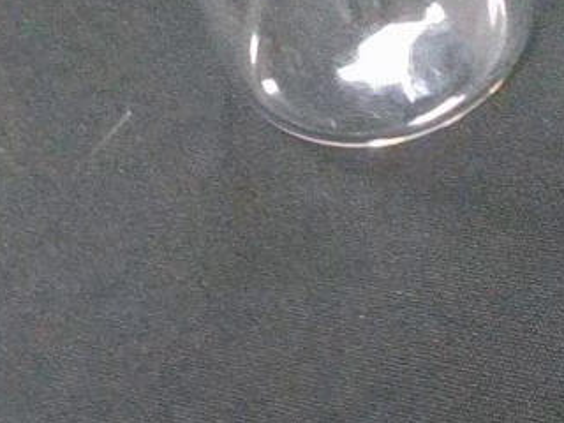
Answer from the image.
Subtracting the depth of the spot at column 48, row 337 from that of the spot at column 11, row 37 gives 4.4 centimeters.
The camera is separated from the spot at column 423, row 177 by 22.0 centimeters.
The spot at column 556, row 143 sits 21.8 centimeters from the camera.
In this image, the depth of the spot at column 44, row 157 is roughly 24.2 centimeters.
